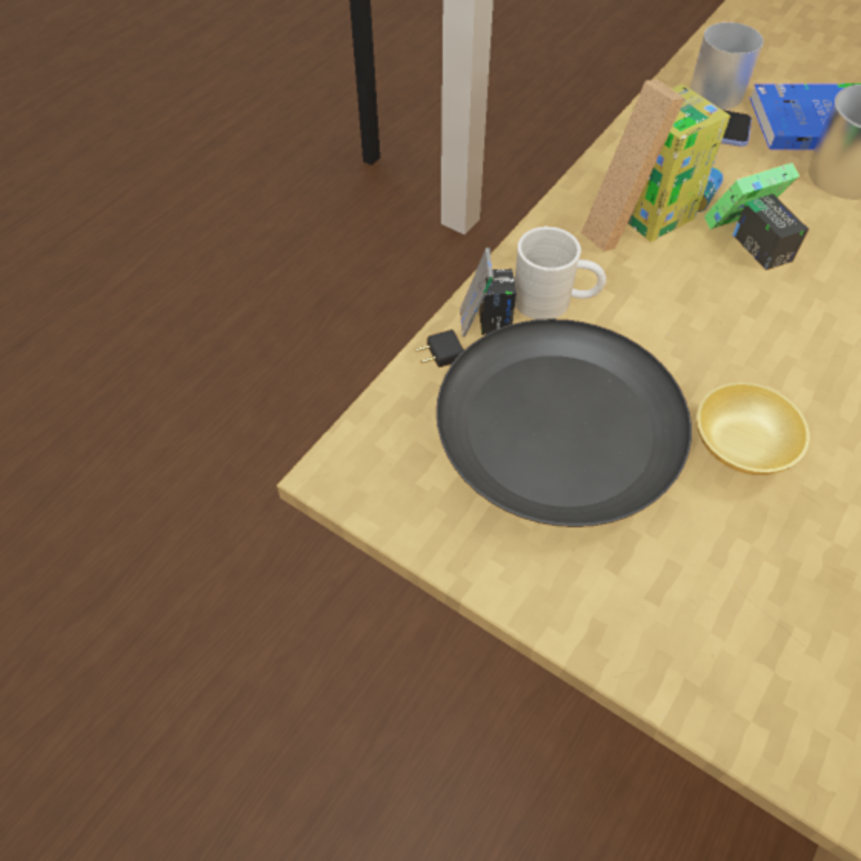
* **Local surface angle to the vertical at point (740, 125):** 90°
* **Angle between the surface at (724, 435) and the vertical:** 90°
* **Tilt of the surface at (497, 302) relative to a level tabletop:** 89°
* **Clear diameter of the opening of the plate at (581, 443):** 273 mm
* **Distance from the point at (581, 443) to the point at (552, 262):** 256 mm
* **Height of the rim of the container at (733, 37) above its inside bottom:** 83 mm
